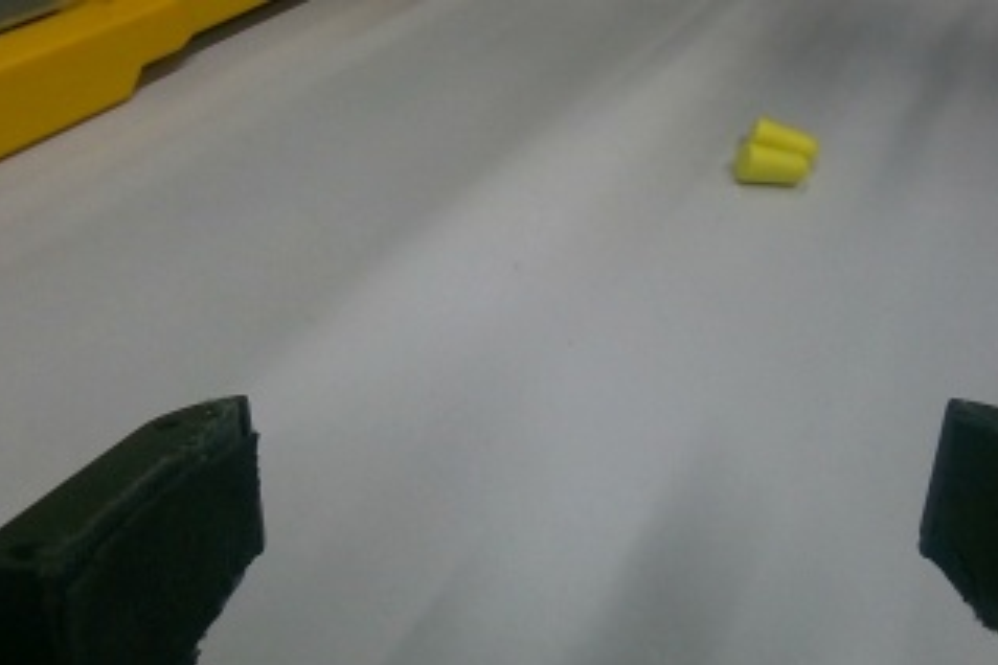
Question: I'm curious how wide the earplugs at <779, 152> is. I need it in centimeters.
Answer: 2.6

